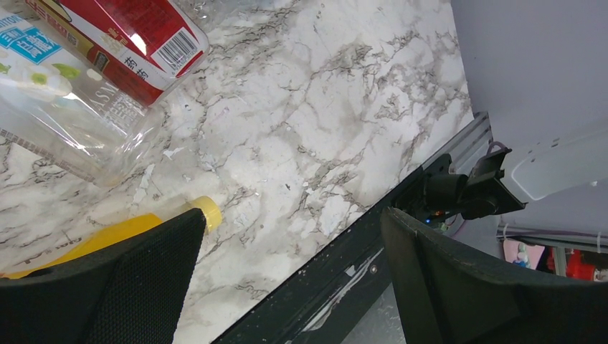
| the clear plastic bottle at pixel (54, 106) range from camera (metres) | 0.168 |
